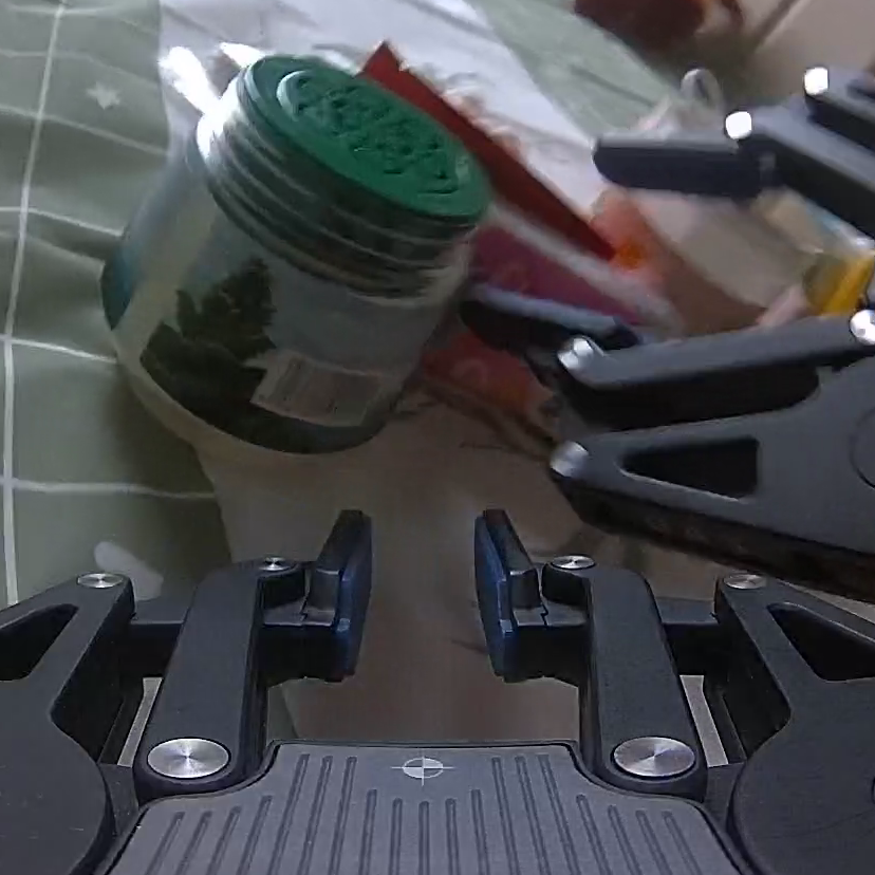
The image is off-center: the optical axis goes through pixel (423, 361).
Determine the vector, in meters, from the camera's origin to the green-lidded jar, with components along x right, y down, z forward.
(-0.027, -0.015, 0.159)
